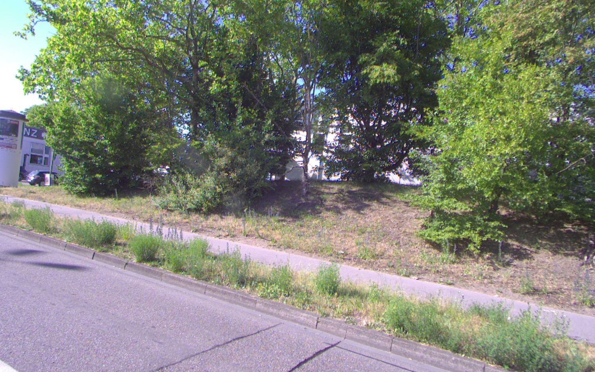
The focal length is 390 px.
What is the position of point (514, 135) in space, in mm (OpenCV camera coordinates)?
(4619, -1035, 8629)

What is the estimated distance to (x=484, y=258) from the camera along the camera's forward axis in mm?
9595

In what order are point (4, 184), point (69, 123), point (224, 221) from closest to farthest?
1. point (224, 221)
2. point (69, 123)
3. point (4, 184)

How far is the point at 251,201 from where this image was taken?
14208mm

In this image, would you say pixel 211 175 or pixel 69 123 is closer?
pixel 211 175

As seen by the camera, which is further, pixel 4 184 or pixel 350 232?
pixel 4 184

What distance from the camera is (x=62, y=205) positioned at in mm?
15527

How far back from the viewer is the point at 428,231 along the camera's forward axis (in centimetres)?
1068

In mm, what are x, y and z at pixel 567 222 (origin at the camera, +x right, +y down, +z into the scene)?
(7284, 967, 10855)

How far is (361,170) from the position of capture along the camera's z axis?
50.2 feet

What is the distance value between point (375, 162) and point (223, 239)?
7.82m

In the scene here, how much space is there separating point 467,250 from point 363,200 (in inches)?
169

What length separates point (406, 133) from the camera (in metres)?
12.2

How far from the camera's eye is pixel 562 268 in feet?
29.3

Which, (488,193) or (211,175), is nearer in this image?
(488,193)

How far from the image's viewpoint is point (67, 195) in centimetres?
1745

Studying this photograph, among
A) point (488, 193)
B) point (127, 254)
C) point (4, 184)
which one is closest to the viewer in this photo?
point (127, 254)

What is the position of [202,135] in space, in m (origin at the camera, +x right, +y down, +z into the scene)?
(-3.97, -1.99, 16.09)

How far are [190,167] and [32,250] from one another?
741 cm

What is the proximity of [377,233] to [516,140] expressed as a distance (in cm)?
422

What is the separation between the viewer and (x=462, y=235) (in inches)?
388

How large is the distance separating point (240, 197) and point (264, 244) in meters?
3.90

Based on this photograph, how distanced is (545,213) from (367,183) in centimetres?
660
